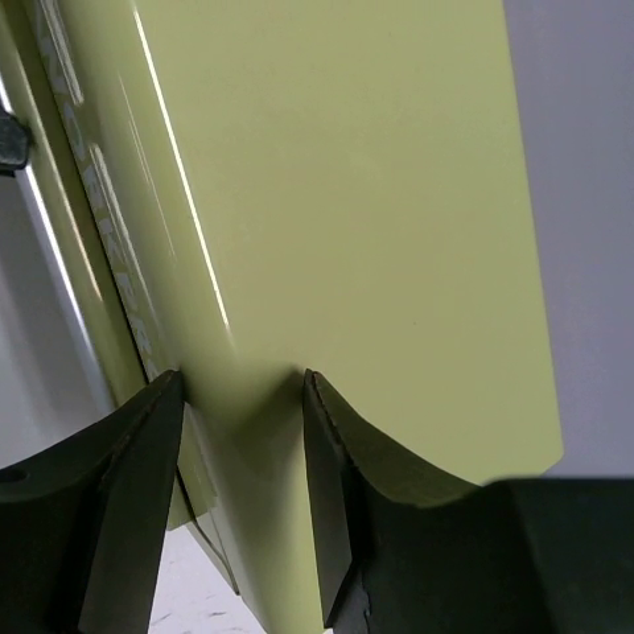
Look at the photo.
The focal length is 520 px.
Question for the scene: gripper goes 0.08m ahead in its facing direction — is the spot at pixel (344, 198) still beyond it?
Nope.
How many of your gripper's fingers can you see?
I can see two gripper fingers.
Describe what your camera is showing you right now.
A large, smooth yellow-green panel with a rounded edge fills most of the view, with pale lettering along its left side. Two dark gripper fingers reach in from the bottom, and there are plain greyish areas to the left and right. A patch of white surface with faint dark marks shows at the bottom.
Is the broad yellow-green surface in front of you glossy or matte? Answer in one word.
Glossy
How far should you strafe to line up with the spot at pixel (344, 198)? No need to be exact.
Right 0.03m.
